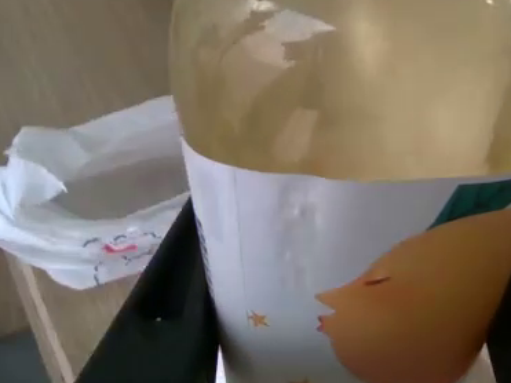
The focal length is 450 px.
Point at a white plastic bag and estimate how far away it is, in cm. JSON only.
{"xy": [62, 226], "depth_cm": 35.5}
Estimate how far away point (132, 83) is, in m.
0.543
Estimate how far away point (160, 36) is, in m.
0.618
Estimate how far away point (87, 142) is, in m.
0.395
